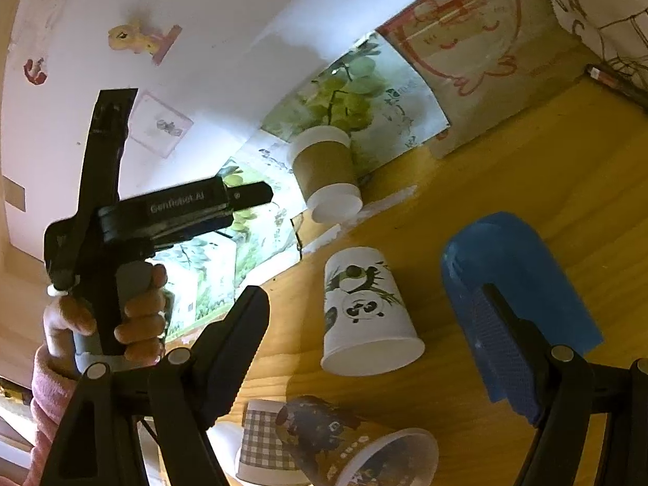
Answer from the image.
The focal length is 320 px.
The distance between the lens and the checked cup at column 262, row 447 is 0.208 m.
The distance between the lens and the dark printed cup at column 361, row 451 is 0.145 m.
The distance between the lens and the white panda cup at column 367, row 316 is 0.199 m.
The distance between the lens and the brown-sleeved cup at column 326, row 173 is 0.298 m.
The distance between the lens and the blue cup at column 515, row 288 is 0.152 m.
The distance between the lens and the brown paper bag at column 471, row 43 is 0.283 m.
